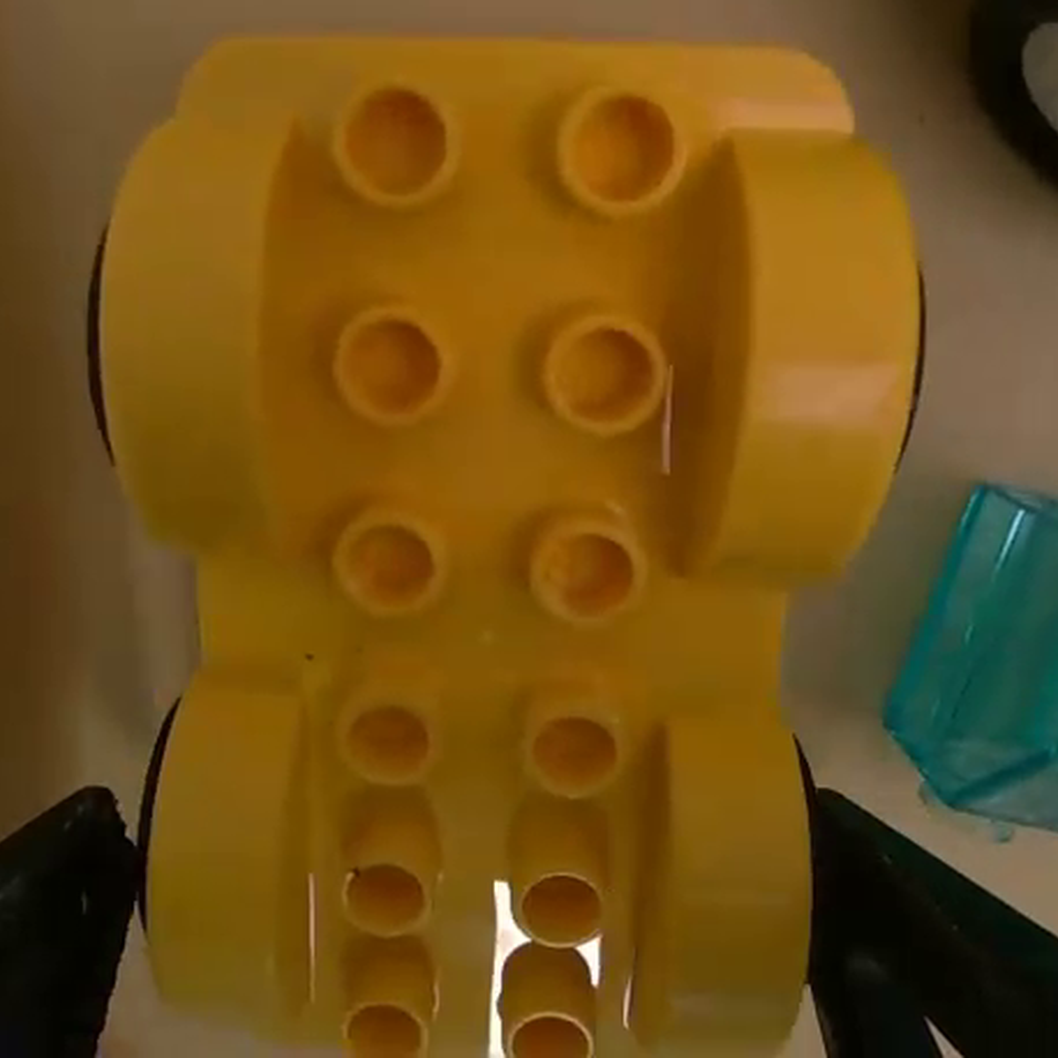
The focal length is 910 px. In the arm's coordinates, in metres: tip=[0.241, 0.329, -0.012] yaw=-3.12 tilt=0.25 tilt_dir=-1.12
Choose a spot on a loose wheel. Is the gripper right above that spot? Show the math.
Loose wheel: pixel (1006, 75)
Going straight down, the gripper lands at: (454, 839)
Offset right in the picture ≈ 0.049 m
Offset up in the picture ≈ 0.074 m
Picture right, in the arm's axes = (cos(yaw), sin(yaw)) = (cos(-3.12), sin(-3.12)) = (-1.000, -0.022)
Picture up, in the arm's axes = (-sin(yaw), cos(yaw)) = (0.022, -1.000)
Move = offset right · picture right + offset up · picture up = 0.049 · (-1.000, -0.022) + 0.074 · (0.022, -1.000) = (-0.047, -0.075) m
Target = tip + move = (0.241, 0.329) + (-0.047, -0.075) = (0.194, 0.254) m
Length of the move = √((-0.047)² + (-0.075)²) = 0.089 m
Lined up (within 0.02 m)? 0.089 ≥ 0.02, so no
